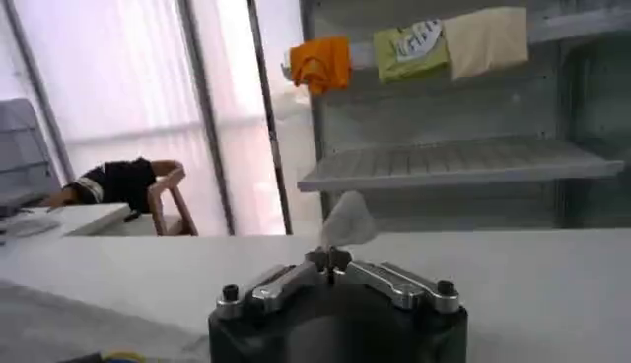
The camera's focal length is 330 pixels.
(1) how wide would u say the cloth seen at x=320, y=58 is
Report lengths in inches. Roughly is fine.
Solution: 7 inches
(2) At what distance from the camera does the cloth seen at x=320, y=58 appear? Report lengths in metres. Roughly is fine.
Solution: 0.96 metres
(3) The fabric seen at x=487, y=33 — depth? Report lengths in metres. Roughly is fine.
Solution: 0.84 metres
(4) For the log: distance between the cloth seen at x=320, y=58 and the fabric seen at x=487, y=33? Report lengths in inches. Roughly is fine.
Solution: 18 inches
